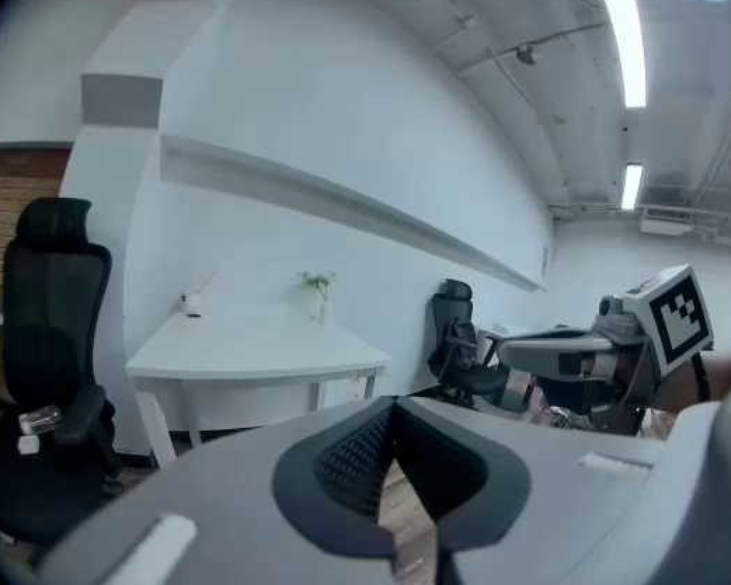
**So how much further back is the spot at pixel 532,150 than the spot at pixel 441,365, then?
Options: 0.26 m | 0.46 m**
0.46 m

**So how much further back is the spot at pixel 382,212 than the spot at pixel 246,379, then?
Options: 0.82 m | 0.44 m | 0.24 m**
0.82 m

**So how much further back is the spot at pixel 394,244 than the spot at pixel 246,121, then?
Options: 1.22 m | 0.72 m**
0.72 m

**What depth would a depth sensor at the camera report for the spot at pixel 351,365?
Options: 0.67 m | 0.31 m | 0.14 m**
0.67 m

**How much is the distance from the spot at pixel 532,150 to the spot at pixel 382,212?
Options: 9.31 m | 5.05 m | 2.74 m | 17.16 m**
2.74 m

